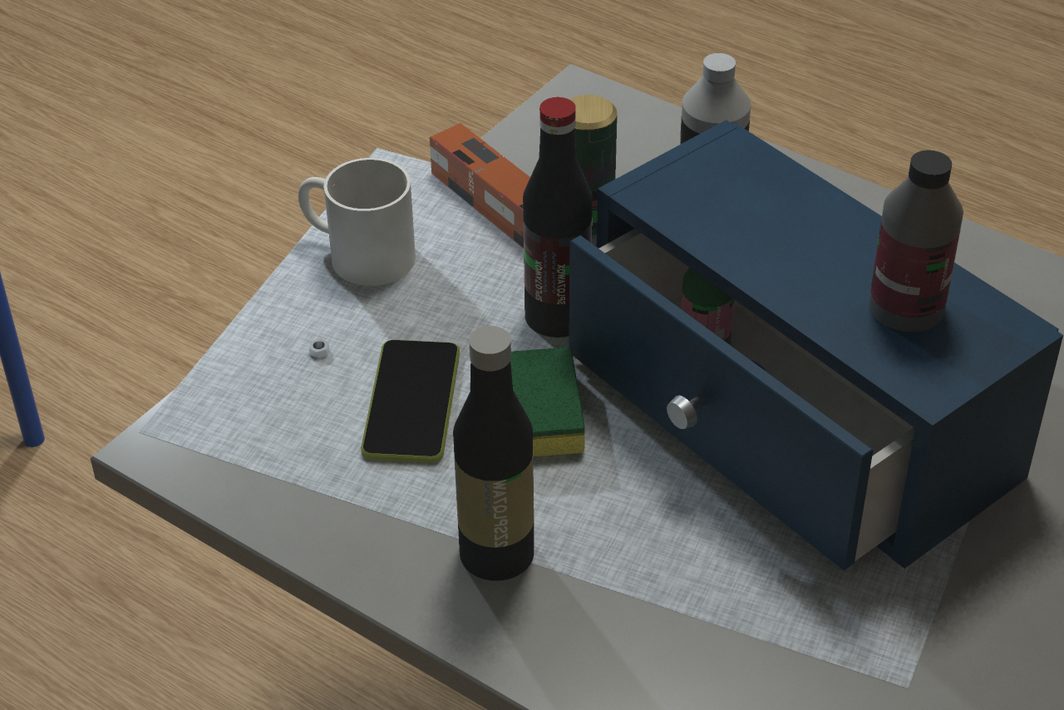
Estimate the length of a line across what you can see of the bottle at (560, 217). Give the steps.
Actual size ≈ 5.9 cm
Endpoints: (523, 217), (591, 217)
Size in the image = 591 - 523 = 68 px
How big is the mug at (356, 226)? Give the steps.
Actual size ≈ 11.7 cm
Endpoints: (352, 159), (360, 285)
Size in the image = √((360 - 352)² + (285 - 159)²) = 126 px
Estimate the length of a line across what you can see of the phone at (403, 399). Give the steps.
Actual size ≈ 7.0 cm
Endpoints: (372, 395), (450, 407)
Size in the image = √((450 - 372)² + (407 - 395)²) = 79 px
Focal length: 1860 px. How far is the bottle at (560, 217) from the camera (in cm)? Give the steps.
Distance = focal length × actual size / size in the image = 1860 × 5.9 / 68 = 161.4 cm
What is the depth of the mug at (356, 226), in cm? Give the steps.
Distance = focal length × actual size / size in the image = 1860 × 11.7 / 126 = 172.7 cm
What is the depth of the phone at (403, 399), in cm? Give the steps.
Distance = focal length × actual size / size in the image = 1860 × 7.0 / 79 = 164.8 cm
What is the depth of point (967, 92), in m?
3.102
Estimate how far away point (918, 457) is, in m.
1.395
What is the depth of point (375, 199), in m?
1.758
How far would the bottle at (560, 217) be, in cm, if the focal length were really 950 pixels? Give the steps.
Distance = focal length × actual size / size in the image = 950 × 5.9 / 68 = 82.4 cm
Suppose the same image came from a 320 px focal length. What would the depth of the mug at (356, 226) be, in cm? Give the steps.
Distance = focal length × actual size / size in the image = 320 × 11.7 / 126 = 29.7 cm
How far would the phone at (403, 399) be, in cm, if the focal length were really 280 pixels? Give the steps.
Distance = focal length × actual size / size in the image = 280 × 7.0 / 79 = 24.8 cm
